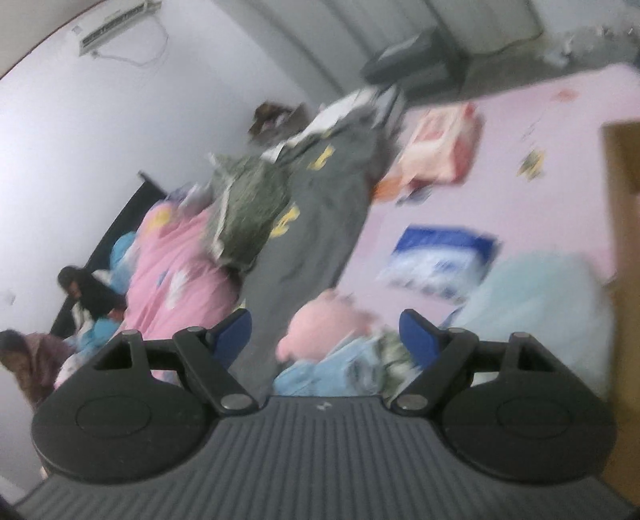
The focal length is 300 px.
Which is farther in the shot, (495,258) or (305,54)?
(305,54)

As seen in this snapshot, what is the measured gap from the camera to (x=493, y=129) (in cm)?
44.4

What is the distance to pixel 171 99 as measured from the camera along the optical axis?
2.343m

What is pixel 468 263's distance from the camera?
0.983 feet

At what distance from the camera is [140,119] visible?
2.155 meters

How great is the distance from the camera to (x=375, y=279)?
42.8 cm

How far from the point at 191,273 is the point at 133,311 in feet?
1.018

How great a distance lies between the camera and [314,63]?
2.547 meters

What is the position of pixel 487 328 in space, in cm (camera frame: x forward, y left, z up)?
(18.8, -11.6, -5.9)

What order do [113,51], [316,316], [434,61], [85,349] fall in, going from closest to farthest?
[316,316] → [85,349] → [434,61] → [113,51]

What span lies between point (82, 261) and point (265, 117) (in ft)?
7.375

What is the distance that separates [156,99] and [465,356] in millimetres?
3083

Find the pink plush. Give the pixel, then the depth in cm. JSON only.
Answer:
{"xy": [320, 324], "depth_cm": 35.5}

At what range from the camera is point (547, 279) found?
17.1cm

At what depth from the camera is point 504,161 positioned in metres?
0.389

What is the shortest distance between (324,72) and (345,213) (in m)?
2.679

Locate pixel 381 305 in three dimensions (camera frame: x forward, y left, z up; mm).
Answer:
(394, -75, -78)

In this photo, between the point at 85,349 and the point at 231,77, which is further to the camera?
the point at 231,77
